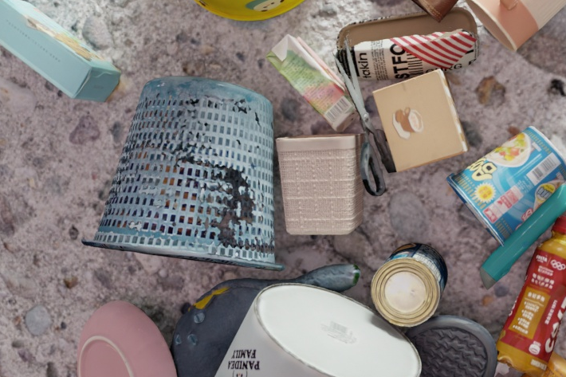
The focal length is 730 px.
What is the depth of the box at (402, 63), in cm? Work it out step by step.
Endpoints: (335, 56), (477, 35)
Physical span ≈ 16.5 cm
Apparent span = √((477 − 335)² + (56 − 35)²) = 144 px
Depth = focal length × physical span / apparent span = 730 × 16.5 / 144 = 83.6 cm
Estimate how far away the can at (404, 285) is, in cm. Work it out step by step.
Endpoints: (408, 243), (408, 327)
Physical span ≈ 9.5 cm
Apparent span = 327 − 243 = 84 px
Depth = focal length × physical span / apparent span = 730 × 9.5 / 84 = 82.6 cm
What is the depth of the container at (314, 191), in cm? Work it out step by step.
Endpoints: (319, 135), (319, 235)
Physical span ≈ 11.6 cm
Apparent span = 235 − 135 = 100 px
Depth = focal length × physical span / apparent span = 730 × 11.6 / 100 = 84.7 cm
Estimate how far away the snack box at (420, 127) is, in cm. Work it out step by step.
Endpoints: (406, 79), (433, 162)
Physical span ≈ 9.7 cm
Apparent span = √((433 − 406)² + (162 − 79)²) = 87 px
Depth = focal length × physical span / apparent span = 730 × 9.7 / 87 = 81.4 cm
